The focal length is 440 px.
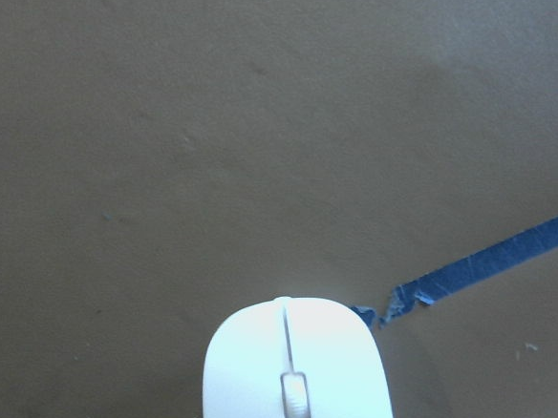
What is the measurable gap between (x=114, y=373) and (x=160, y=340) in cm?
2.0

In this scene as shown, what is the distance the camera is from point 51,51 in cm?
14.5

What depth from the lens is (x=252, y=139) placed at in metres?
0.149

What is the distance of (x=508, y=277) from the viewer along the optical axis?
0.510 feet

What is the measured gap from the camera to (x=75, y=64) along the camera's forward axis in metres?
0.146

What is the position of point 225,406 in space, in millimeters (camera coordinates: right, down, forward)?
(-16, 58, 130)

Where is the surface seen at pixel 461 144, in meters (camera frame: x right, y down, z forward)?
(0.062, -0.022, 0.153)

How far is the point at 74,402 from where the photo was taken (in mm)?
150

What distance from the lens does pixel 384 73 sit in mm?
151

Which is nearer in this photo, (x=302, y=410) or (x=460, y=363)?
(x=302, y=410)

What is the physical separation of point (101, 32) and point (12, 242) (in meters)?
0.076

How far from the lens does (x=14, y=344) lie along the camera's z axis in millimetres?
148

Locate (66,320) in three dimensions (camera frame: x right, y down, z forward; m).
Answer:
(-0.072, 0.038, 0.149)

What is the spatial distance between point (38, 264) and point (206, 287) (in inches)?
2.24

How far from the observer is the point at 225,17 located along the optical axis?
14.8 cm

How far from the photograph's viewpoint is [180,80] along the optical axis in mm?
148

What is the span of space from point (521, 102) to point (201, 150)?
11.0 centimetres

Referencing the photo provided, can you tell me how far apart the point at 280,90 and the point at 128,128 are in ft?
0.172

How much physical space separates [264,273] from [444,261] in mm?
62

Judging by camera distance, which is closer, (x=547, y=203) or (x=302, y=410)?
(x=302, y=410)
